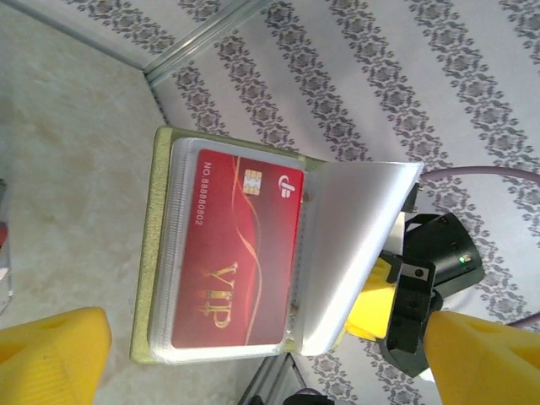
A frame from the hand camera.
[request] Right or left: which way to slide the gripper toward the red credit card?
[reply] left
